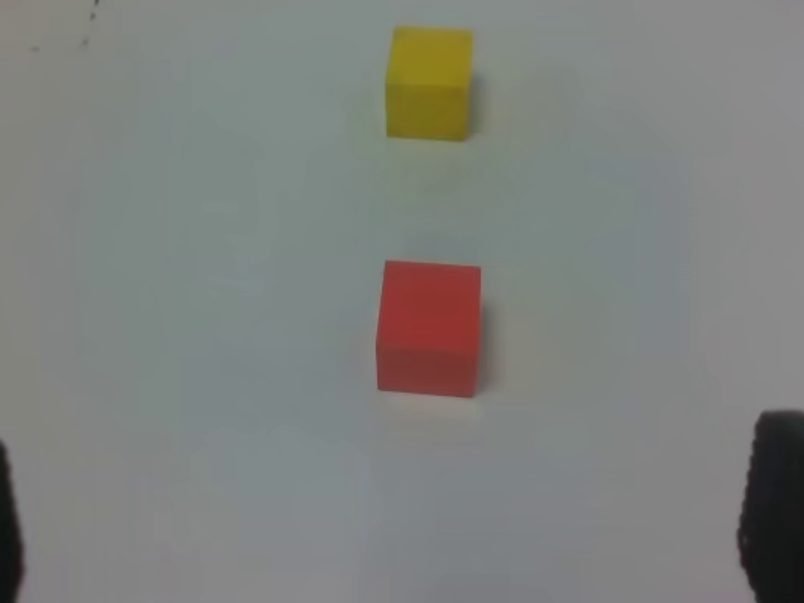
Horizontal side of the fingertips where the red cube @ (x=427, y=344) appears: right
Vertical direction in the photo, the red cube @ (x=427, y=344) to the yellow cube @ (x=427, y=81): up.
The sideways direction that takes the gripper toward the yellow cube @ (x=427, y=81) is right.
